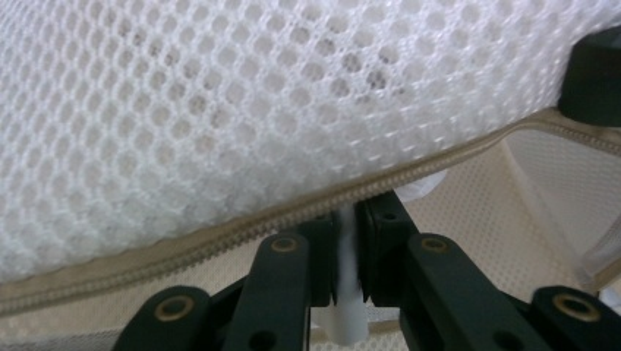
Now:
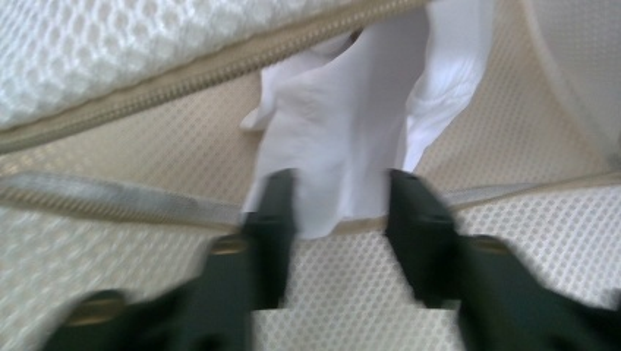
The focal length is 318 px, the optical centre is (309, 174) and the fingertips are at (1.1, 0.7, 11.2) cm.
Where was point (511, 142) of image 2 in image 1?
[480, 245]
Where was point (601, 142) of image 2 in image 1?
[569, 254]
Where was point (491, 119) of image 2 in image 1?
[460, 219]
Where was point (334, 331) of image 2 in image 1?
out of view
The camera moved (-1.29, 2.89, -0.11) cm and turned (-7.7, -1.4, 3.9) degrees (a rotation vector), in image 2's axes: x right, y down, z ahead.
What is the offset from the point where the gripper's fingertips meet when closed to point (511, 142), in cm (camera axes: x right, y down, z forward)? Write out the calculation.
In image 1: (480, 245)
Lens distortion: small
With the camera's turn undone = (480, 245) rotated by (7.7, 1.4, -3.9) degrees = (490, 190)
Parallax in y = 190 - 142 = 48 px
Pixels from centre = 190 - 174 = 16 px
Depth = (focal length * move down - pixels from centre * move ahead) / parallax = (318 * 2.89 - 16 * (-0.11)) / 48 = (919.02 - (-1.76)) / 48 = 920.78 / 48 = 19.2 cm
Right of the camera ≈ 12.4 cm
Down from the camera ≈ -2.0 cm
From the fingertips = (right, down, depth) - fingertips = (12.4, -2.0, 19.2) - (1.1, 0.7, 11.2) = (11.3, -2.7, 8.0) cm
Would closing now pinch that exact spot? no
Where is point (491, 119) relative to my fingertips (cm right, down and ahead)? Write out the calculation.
In image 1: (460, 219)
Lens distortion: small
With the camera's turn undone = (460, 219) rotated by (7.7, 1.4, -3.9) degrees = (470, 166)
Parallax in y = 166 - 119 = 47 px
Pixels from centre = 166 - 174 = -8 px
Depth = (focal length * move down - pixels from centre * move ahead) / parallax = (318 * 2.89 - (-8) * (-0.11)) / 47 = (919.02 - 0.88) / 47 = 918.14 / 47 = 19.5 cm
Right of the camera = (x - centre x) * depth / focal length = (491 - 309) * 19.5 / 318 = 11.2 cm
Down from the camera = (y - centre y) * depth / focal length = (119 - 174) * 19.5 / 318 = -3.4 cm
From the fingertips = (right, down, depth) - fingertips = (11.2, -3.4, 19.5) - (1.1, 0.7, 11.2) = (10.1, -4.1, 8.3) cm
Would closing now pinch that exact spot? no
